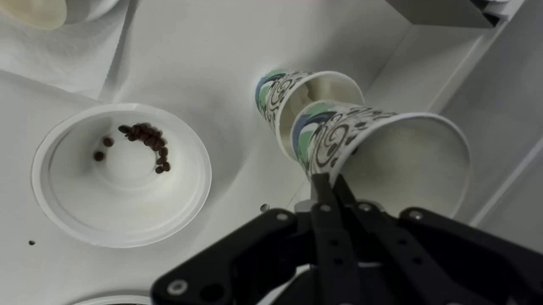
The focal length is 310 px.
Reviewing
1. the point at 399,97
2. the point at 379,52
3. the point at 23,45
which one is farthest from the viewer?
the point at 379,52

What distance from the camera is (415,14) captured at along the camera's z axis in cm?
36.6

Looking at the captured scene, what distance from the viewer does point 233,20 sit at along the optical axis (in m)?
0.32

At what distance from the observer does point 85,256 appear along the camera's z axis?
37.1cm

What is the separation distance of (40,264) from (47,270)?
0.01m

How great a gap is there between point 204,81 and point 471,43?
0.28 metres

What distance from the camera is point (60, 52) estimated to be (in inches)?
10.79

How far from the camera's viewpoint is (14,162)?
30.2 cm

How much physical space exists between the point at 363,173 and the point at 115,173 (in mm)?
265

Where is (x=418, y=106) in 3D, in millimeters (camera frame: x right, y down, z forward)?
(160, -53, 345)

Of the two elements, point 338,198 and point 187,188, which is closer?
point 338,198

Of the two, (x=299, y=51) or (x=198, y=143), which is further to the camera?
(x=299, y=51)

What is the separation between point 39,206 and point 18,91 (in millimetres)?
124

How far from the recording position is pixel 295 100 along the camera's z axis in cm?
26.1

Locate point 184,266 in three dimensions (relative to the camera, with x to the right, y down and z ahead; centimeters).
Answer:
(-2.7, 3.4, 9.3)

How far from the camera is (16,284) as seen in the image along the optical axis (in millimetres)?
355

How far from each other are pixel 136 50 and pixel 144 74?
2.4cm

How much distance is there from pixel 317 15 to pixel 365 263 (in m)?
0.32

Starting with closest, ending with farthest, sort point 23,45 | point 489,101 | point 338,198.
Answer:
point 338,198 < point 23,45 < point 489,101

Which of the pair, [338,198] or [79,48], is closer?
[338,198]

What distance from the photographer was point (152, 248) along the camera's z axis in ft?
1.31

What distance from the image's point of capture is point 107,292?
1.327 feet

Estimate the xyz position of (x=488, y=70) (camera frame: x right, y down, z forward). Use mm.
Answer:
(310, -121, 449)
